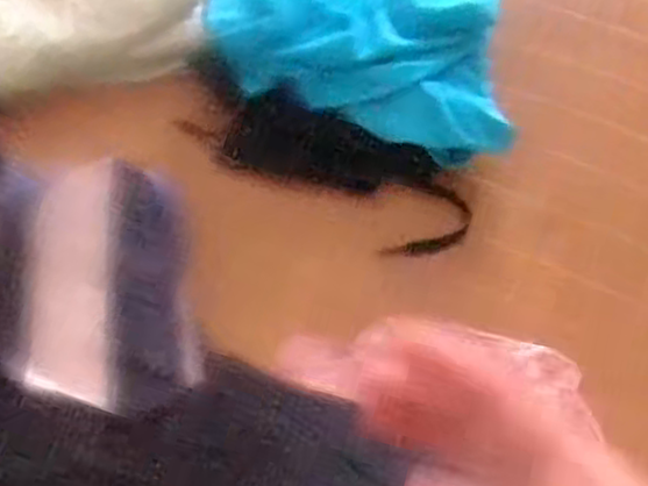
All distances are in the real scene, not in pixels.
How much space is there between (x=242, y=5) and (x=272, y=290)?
0.28 meters

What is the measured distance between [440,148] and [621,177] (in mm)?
197

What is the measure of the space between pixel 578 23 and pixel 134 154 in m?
0.49

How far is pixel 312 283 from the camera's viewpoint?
772 millimetres

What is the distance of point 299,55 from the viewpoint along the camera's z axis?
80.0 centimetres

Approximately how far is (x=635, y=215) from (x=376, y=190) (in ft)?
0.84

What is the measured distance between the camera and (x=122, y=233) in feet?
2.25

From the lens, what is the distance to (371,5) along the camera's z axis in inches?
31.36

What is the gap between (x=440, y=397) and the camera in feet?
0.93

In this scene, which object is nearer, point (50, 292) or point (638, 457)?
point (50, 292)

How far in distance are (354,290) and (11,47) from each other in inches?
16.20

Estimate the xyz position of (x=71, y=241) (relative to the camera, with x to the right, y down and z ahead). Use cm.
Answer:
(-20.2, -0.2, 69.1)

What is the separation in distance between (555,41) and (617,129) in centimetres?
12.2

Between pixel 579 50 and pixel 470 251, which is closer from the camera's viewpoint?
pixel 470 251

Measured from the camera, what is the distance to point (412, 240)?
0.78 m

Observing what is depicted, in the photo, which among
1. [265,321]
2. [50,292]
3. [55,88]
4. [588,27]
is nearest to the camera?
[50,292]

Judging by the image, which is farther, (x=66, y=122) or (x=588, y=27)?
(x=588, y=27)

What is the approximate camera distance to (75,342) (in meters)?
0.66

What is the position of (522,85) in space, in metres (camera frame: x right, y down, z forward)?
(0.211, -0.168, 0.915)

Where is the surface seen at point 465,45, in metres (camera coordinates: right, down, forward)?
(0.130, -0.181, 0.788)

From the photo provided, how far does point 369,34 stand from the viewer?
0.79 meters

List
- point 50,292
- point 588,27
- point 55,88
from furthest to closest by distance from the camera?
point 588,27 > point 55,88 > point 50,292

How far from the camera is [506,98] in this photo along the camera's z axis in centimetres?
91.9
